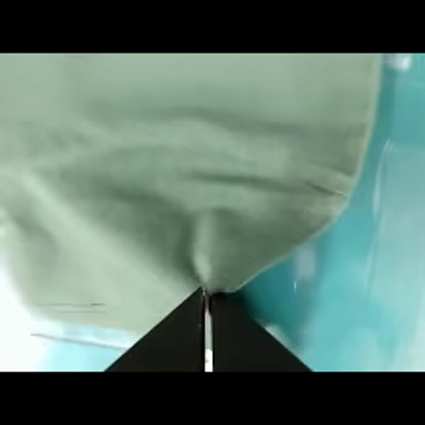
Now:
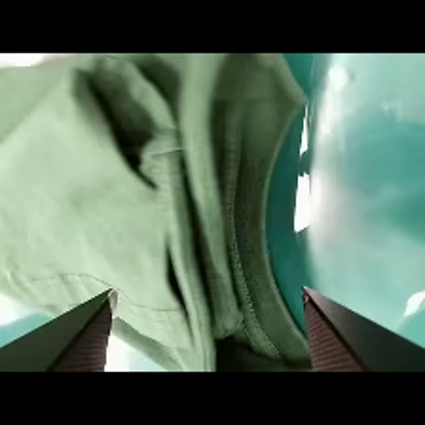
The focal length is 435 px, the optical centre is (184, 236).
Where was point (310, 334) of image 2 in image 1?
on the gripper
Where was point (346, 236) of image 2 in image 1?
out of view
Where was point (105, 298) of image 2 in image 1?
on the gripper
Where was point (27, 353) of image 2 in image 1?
on the gripper
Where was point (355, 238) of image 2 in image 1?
out of view
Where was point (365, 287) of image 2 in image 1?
out of view
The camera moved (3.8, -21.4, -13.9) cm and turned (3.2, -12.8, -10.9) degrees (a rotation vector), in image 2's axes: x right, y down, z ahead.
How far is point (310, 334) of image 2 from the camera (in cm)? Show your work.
Same point in image 1: it moves with the camera, so can't triangulate
Estimated depth ≈ 15.6 cm
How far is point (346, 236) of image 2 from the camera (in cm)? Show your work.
Same point in image 1: out of view, so can't triangulate
Estimated depth ≈ 21.4 cm
